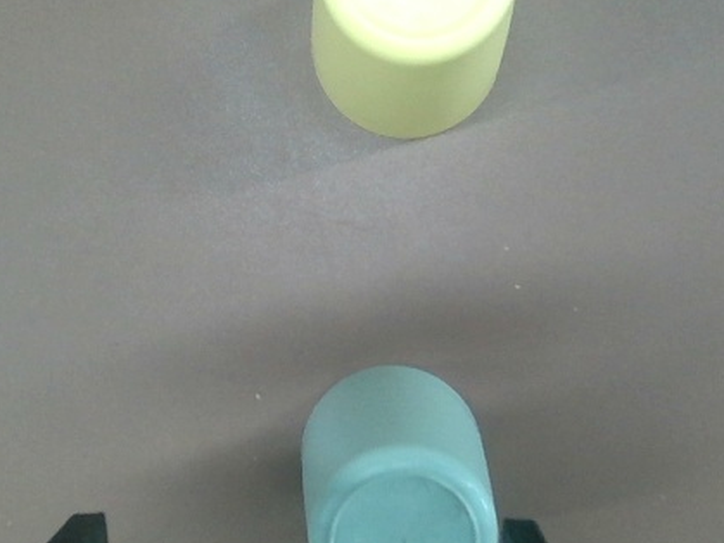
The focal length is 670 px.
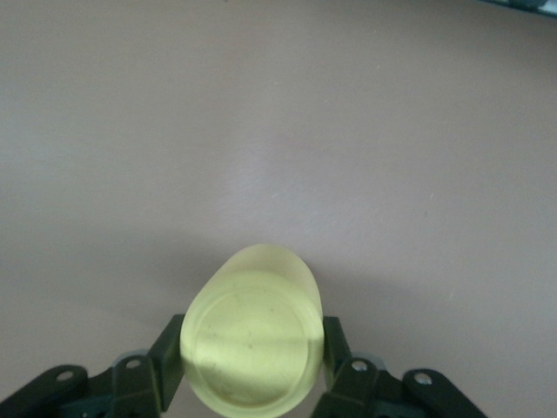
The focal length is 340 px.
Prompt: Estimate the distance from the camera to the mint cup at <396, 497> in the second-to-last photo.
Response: That's 7.5 in.

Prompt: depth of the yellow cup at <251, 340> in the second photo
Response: I'd estimate 4.9 in.

